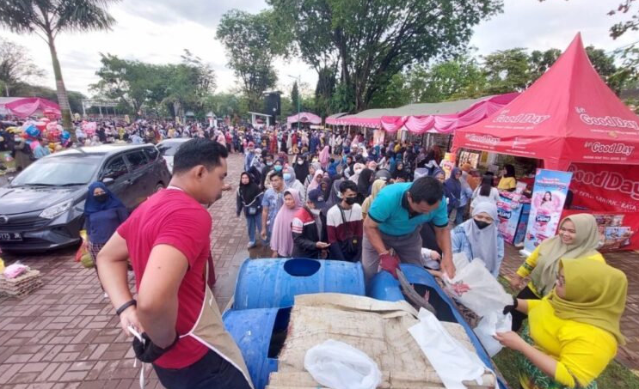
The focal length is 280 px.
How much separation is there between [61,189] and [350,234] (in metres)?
5.41

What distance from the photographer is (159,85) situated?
49521 mm

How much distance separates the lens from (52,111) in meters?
18.0

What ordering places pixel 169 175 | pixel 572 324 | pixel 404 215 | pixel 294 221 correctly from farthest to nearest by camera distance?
pixel 169 175
pixel 294 221
pixel 404 215
pixel 572 324

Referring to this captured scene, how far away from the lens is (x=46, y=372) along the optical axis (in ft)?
9.30

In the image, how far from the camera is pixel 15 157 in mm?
11738

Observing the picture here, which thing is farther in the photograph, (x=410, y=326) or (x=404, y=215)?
(x=404, y=215)

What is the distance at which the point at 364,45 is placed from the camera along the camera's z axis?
68.8ft

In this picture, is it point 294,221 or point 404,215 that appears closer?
point 404,215

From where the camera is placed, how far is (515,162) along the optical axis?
390 inches

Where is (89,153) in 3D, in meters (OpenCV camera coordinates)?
(-5.03, -0.91, 6.18)

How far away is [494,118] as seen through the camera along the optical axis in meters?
6.38

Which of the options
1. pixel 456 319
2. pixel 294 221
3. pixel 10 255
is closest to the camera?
pixel 456 319

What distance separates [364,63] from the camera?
72.2ft

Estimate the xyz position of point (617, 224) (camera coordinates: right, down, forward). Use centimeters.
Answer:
(590, 59, 559)

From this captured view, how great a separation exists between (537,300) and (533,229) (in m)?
4.17

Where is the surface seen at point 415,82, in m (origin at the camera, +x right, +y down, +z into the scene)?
(10.59, -12.39, 31.01)

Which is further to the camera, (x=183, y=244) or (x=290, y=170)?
(x=290, y=170)

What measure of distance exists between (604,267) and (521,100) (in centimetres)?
592

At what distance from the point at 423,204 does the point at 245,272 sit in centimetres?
175

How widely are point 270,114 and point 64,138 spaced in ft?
93.2

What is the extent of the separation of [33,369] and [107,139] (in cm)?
2106

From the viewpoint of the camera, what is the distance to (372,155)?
14.1 m
